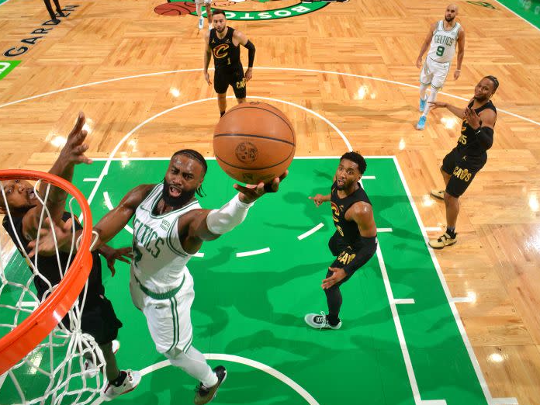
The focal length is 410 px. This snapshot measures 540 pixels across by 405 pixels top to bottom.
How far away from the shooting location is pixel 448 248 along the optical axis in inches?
199

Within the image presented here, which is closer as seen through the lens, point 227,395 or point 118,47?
point 227,395

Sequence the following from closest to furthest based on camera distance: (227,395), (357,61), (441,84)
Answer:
(227,395) → (441,84) → (357,61)

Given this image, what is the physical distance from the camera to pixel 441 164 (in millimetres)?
6369

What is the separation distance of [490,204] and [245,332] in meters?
3.88

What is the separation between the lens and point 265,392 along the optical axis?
3582mm

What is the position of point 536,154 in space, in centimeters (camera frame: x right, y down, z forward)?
(415, -75, 664)

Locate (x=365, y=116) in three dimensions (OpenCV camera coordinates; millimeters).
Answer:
(1725, -1557, 7505)

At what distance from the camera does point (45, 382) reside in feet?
11.7

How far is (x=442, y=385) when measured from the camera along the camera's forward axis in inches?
145

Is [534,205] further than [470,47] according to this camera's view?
No

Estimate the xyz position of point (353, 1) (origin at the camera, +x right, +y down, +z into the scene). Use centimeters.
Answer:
(261, -635, 1305)

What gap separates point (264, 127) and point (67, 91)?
686cm

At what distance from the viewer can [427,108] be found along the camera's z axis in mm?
6975

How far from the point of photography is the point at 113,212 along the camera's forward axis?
2864 mm

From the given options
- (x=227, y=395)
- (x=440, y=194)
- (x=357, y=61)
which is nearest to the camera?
(x=227, y=395)

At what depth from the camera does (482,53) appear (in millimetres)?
9773

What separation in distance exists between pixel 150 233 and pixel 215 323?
1.78 metres

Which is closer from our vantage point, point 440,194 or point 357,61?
point 440,194

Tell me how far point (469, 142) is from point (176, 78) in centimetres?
612

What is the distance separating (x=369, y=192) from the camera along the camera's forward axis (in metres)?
5.78

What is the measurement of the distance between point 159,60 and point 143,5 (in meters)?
4.65

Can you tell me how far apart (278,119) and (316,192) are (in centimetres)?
287
